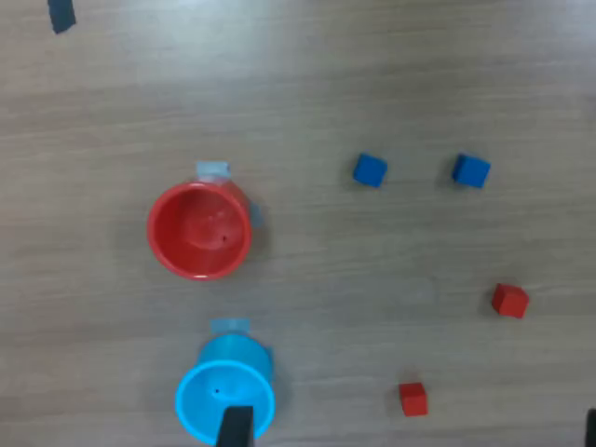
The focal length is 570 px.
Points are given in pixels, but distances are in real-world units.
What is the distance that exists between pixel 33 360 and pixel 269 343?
0.27 metres

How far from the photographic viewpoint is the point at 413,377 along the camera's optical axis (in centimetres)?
64.4

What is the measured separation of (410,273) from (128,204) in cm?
30.4

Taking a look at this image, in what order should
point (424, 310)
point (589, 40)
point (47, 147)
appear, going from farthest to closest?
point (424, 310), point (47, 147), point (589, 40)

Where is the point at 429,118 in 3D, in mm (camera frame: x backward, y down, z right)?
(-561, -105, 130)

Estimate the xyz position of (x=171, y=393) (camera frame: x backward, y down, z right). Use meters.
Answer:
(-0.655, 0.192, -0.143)

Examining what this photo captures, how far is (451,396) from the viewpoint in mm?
650

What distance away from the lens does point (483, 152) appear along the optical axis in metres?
0.57

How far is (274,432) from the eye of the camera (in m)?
0.67

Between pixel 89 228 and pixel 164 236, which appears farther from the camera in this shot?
pixel 89 228

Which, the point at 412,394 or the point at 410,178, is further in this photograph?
the point at 412,394

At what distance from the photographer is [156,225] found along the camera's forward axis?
0.53 meters

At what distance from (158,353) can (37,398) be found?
0.503 feet

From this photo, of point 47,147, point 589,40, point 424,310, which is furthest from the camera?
point 424,310

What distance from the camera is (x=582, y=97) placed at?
0.55 m

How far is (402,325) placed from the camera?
2.052ft

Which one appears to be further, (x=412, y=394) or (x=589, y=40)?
(x=412, y=394)

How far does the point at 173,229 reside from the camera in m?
0.57

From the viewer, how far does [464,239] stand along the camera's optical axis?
596mm

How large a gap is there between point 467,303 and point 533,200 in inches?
5.00

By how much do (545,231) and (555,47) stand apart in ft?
0.60

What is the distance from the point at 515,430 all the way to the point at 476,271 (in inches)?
8.08

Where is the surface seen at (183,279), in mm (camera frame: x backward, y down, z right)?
(-614, 59, -122)
